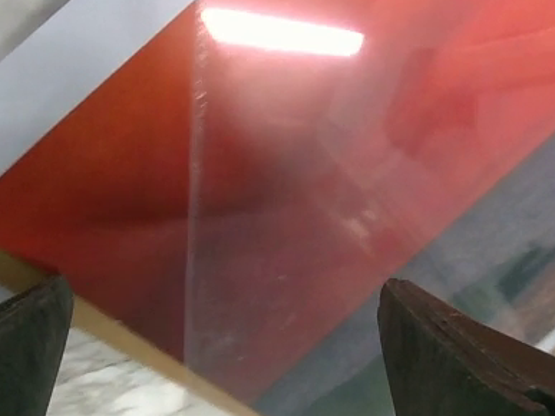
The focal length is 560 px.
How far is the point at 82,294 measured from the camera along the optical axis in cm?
15.5

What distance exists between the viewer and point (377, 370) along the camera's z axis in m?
0.247

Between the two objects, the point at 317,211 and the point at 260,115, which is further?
the point at 317,211

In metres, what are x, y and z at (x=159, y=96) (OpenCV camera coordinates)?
(-0.029, -0.027, 0.136)

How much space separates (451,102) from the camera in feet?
0.601

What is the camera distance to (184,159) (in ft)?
0.483

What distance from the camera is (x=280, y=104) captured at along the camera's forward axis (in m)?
0.153

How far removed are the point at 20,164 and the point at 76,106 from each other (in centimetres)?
1.9

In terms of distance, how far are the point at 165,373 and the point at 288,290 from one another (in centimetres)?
5.1

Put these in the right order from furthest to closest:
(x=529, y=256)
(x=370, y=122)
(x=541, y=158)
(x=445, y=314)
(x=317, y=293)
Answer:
1. (x=529, y=256)
2. (x=541, y=158)
3. (x=317, y=293)
4. (x=370, y=122)
5. (x=445, y=314)

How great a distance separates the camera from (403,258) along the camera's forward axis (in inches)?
8.43

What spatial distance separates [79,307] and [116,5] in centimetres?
8.4

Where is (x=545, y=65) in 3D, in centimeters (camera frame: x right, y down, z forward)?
(9.1, -4.9, 19.6)

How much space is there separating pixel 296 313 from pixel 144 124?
95mm

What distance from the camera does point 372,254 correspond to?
0.204 metres

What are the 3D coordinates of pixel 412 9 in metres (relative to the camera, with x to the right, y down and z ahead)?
(0.037, -0.055, 0.158)

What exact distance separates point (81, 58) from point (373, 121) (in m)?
0.087

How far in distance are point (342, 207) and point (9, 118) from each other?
0.103m

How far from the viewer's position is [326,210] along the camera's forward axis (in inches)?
7.12

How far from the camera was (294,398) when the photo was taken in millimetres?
228

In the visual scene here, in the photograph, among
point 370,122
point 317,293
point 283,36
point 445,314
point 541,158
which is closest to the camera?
point 445,314

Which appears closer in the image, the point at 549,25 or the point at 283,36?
the point at 283,36
